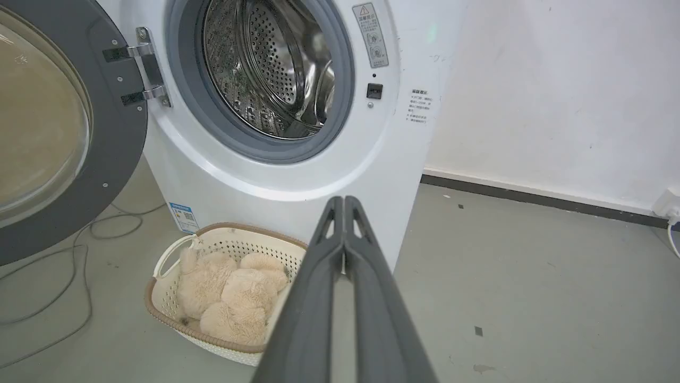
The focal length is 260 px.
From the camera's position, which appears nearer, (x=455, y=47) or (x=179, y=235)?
(x=455, y=47)

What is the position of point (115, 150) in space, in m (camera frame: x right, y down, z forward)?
(-0.395, -0.068, 0.450)

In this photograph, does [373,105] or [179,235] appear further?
[179,235]

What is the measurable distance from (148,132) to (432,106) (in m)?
0.567

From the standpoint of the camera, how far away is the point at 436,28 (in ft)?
1.024

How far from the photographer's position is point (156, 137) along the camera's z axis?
0.550m

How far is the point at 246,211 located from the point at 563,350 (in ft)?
2.536

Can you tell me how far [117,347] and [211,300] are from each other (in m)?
0.243

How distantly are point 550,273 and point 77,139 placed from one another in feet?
3.604

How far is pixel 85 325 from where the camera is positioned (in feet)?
1.816

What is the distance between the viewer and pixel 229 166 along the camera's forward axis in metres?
0.565

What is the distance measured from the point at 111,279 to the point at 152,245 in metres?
0.125

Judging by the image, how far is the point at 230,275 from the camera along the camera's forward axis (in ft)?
1.757

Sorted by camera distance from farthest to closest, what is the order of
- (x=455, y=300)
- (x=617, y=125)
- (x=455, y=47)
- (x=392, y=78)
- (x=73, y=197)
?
1. (x=617, y=125)
2. (x=455, y=300)
3. (x=73, y=197)
4. (x=392, y=78)
5. (x=455, y=47)

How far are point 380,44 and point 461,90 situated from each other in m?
0.559

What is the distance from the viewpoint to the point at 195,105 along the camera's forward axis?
498 millimetres

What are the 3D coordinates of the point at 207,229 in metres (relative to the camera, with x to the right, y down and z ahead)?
(-0.298, 0.092, 0.595)

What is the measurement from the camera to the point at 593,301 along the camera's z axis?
25.15 inches

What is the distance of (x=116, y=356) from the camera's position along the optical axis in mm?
508

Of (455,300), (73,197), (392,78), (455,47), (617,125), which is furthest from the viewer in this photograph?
(617,125)

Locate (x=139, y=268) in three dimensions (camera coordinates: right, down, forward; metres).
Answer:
(-0.530, 0.211, 0.683)

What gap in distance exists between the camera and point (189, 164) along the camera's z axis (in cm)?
57.0

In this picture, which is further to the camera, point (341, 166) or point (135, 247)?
point (135, 247)
